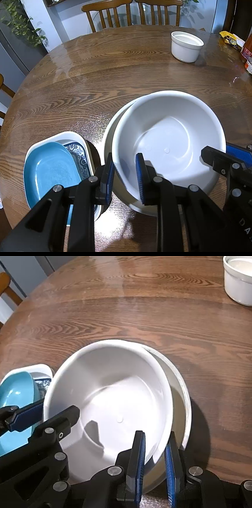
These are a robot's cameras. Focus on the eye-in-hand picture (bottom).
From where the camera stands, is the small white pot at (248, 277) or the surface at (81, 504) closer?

the surface at (81, 504)

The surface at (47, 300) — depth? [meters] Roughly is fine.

0.41 m

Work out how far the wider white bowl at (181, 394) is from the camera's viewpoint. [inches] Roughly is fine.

5 in

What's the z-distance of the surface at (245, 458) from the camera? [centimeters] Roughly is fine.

14 cm

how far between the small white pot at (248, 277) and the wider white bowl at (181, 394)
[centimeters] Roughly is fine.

19 cm

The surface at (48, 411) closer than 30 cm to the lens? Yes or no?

yes

